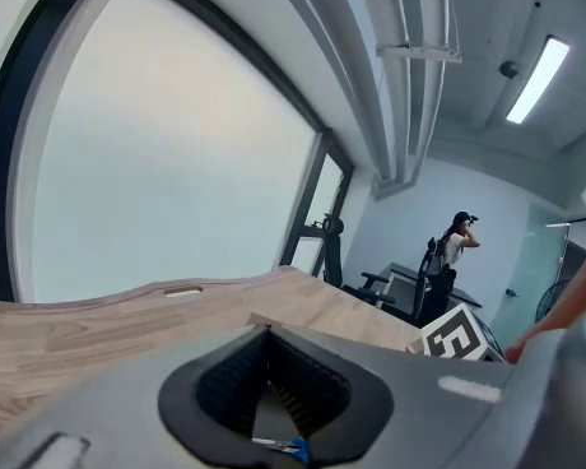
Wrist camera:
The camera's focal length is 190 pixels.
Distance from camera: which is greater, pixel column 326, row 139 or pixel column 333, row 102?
Pixel column 326, row 139.
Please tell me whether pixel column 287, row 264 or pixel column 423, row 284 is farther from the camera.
Pixel column 423, row 284.
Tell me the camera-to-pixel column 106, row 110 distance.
0.38 m.
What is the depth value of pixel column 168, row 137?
0.61 m.
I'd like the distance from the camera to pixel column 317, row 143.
1.48 m.
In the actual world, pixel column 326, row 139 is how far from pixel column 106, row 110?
1.47 m.
